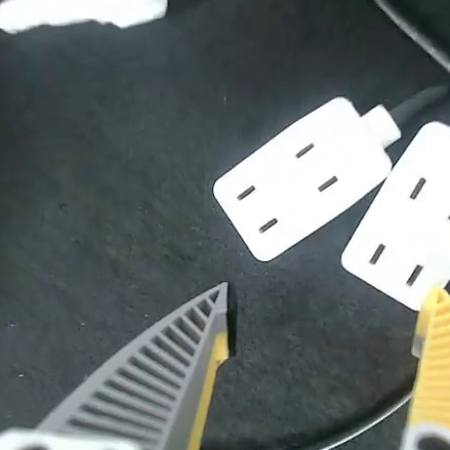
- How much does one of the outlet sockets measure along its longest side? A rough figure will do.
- 54 mm
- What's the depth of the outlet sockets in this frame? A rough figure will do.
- 133 mm
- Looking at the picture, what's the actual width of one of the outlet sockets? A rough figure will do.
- 29 mm
